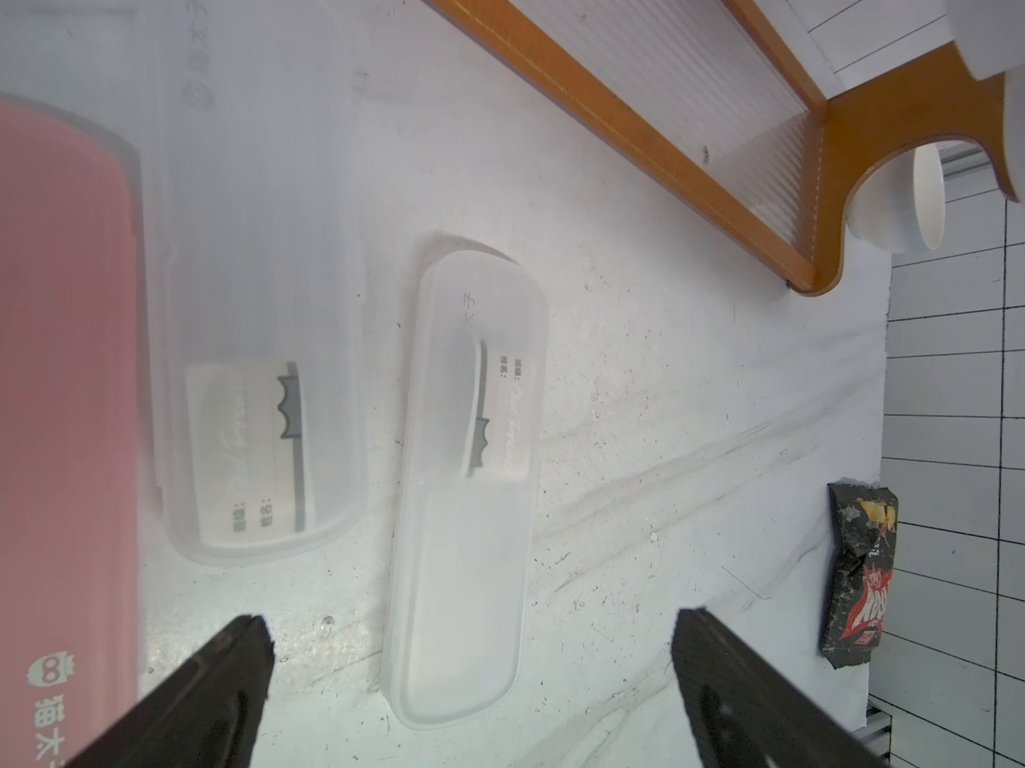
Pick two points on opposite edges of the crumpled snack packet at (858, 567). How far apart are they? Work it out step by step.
Actual size ≈ 19.7 cm
Edges: (853, 665), (864, 484)
Size in the image = √((864 − 853)² + (665 − 484)²) = 181 px
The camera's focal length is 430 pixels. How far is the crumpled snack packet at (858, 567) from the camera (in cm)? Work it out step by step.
Distance from the camera = focal length × actual size / size in the image = 430 × 19.7 / 181 = 46.8 cm
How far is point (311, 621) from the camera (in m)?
0.189
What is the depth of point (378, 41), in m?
0.205
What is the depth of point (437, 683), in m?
0.218
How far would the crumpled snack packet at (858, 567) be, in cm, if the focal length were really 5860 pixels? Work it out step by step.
Distance from the camera = focal length × actual size / size in the image = 5860 × 19.7 / 181 = 637.8 cm
